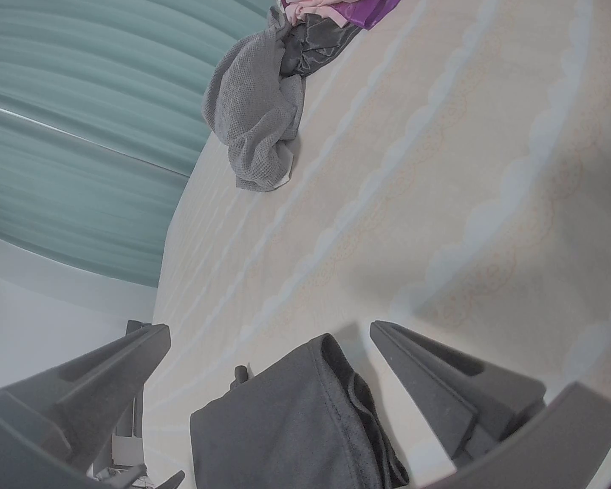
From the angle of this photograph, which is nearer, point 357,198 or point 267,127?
point 357,198

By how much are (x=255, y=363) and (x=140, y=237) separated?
2180 millimetres

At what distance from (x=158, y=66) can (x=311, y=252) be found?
4.881 feet

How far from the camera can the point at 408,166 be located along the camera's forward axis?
0.135 m

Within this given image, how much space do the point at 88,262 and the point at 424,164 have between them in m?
2.885

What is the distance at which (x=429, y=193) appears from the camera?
122mm

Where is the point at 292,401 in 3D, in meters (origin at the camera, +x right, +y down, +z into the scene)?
(-0.005, 0.110, 0.140)

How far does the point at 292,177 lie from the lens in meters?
0.240

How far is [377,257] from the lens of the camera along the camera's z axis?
0.462 feet

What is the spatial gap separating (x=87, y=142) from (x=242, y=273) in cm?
173.3

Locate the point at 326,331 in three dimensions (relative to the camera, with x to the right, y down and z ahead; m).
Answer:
(0.016, 0.062, 0.157)

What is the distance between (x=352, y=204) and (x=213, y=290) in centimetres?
27.9

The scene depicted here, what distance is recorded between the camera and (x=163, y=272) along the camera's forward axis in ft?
3.146

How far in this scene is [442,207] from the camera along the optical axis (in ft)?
0.375

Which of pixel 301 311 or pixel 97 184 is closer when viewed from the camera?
pixel 301 311

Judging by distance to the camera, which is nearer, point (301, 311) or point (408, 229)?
point (408, 229)

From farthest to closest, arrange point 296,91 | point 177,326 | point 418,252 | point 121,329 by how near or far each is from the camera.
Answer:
1. point 121,329
2. point 177,326
3. point 296,91
4. point 418,252

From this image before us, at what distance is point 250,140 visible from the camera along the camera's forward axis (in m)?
0.217

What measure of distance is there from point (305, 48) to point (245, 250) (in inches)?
11.83

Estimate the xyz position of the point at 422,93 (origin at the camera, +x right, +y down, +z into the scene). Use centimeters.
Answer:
(8.9, -10.4, 13.1)

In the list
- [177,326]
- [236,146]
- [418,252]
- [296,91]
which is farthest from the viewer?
[177,326]

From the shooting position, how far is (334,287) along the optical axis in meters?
0.162

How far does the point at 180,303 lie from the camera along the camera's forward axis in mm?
508
